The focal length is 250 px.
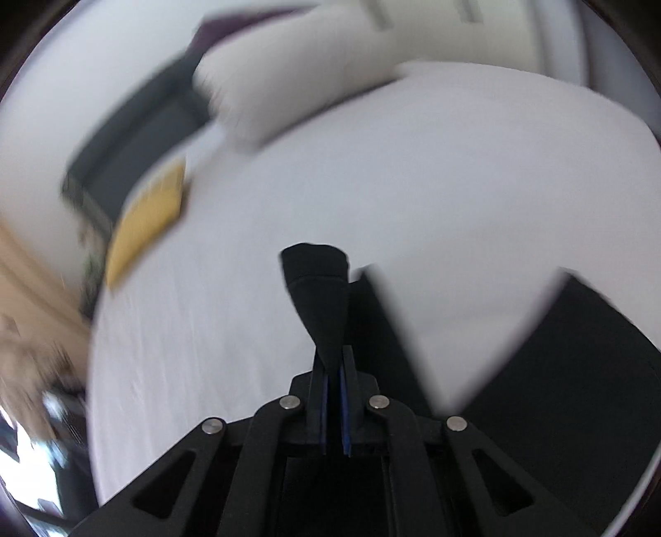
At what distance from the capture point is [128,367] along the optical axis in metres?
0.340

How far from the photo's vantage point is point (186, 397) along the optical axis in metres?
0.249

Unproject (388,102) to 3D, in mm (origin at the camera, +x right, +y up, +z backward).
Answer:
(137, 444, -504)

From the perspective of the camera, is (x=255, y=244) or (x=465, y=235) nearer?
(x=465, y=235)

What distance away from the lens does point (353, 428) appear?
7.2 centimetres

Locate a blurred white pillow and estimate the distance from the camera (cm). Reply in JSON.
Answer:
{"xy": [297, 74], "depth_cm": 50.1}

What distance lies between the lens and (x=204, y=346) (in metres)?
0.287

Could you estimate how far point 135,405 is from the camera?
27.5cm

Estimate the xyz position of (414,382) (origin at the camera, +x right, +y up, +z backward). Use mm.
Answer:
(57, -70, -163)

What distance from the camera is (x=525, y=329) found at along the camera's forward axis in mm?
148

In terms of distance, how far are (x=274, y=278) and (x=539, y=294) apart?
11.04 inches

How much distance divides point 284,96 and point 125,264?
0.699m

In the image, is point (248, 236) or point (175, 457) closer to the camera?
point (175, 457)

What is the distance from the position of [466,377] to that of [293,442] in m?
0.137

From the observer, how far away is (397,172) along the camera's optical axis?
32.0 centimetres

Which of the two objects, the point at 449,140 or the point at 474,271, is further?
the point at 449,140

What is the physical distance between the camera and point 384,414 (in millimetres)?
74

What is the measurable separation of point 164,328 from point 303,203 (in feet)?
1.010
